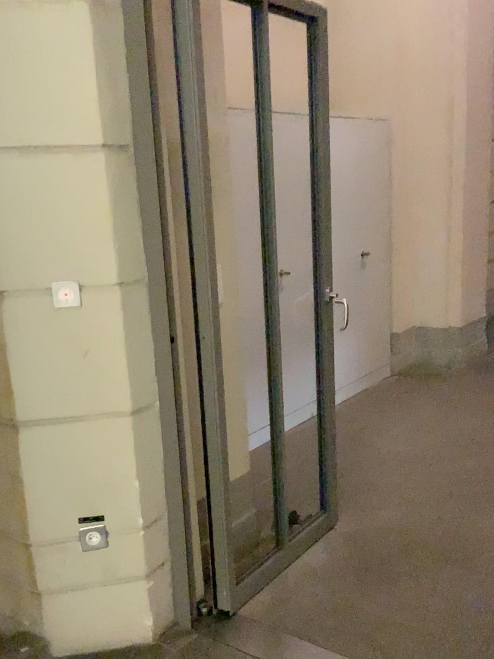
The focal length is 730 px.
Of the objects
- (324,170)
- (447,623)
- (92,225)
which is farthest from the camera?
(324,170)

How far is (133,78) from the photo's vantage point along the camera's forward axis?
2153 mm

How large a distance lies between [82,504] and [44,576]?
270 millimetres

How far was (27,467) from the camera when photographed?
2.25m

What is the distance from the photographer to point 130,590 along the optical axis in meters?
2.39

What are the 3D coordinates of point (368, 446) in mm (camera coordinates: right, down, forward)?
(688, 665, 4075)

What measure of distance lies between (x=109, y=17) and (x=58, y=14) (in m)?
0.14

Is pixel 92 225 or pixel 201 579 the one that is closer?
pixel 92 225

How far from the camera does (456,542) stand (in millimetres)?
2961

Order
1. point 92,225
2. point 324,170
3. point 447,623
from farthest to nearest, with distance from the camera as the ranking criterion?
point 324,170 > point 447,623 > point 92,225

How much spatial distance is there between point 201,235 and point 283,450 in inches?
38.6

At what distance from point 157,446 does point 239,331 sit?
26.4 inches

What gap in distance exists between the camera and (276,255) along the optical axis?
10.7ft

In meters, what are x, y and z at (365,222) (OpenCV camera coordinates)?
(0.80, -0.73, 4.96)

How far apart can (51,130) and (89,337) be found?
1.97ft

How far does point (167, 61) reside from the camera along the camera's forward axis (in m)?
2.18

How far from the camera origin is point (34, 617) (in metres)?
2.36

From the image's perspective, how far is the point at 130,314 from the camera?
2.24 meters

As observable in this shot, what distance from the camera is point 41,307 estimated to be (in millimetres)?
2170

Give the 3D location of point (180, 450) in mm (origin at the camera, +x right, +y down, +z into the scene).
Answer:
(-222, 408, 2445)

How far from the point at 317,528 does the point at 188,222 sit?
1542 millimetres

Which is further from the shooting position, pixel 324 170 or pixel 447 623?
pixel 324 170
